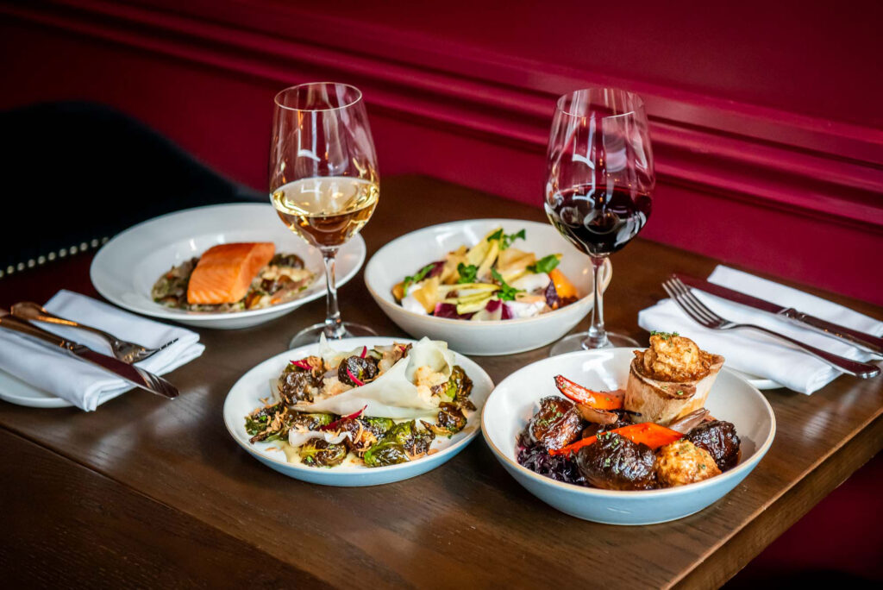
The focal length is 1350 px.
**how wide the glass of red wine at (x=598, y=186) is?**
About 8.6 centimetres.

**Between the silver fork at (x=115, y=343) and the braised beef dish, which is at greater depth?**
The silver fork is further.

**Can you see whether the glass of white wine at (x=325, y=180) or the roasted carrot at (x=632, y=435) is farther from the camera?**
I'd go with the glass of white wine.

